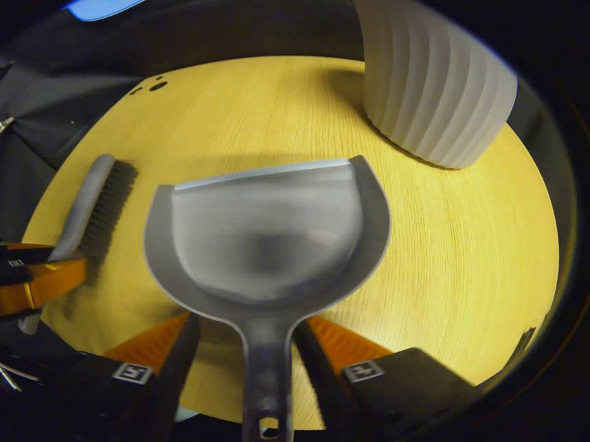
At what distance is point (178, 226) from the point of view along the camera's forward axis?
0.17m

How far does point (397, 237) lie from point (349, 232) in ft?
0.19

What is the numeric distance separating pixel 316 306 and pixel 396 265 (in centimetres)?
9.7

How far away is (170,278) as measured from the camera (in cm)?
13.4

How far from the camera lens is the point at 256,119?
0.914ft

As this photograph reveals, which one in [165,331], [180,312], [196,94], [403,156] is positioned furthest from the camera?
[196,94]

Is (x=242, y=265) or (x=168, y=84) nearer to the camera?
(x=242, y=265)

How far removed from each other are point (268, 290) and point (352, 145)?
0.685ft

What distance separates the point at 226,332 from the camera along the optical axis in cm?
15.0

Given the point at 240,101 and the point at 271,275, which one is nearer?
the point at 271,275

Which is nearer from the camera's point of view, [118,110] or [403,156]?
[403,156]

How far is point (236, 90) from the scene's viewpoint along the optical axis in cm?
32.9

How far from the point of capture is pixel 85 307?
0.475 feet

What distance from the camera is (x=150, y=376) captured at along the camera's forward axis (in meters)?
0.05

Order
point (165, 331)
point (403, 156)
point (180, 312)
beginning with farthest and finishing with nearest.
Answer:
1. point (403, 156)
2. point (180, 312)
3. point (165, 331)

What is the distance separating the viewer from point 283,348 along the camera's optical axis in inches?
4.01

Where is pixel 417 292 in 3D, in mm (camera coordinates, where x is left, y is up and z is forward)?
(-116, -70, 168)

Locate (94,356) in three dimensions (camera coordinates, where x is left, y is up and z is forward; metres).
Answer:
(0.083, -0.071, 0.047)

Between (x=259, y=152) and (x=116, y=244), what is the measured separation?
0.21 metres

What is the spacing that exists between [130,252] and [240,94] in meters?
0.34

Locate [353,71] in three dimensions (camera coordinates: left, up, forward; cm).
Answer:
(-16.0, 37.6, 37.4)

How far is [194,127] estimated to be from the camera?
0.28 meters

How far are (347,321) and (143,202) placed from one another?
259 mm
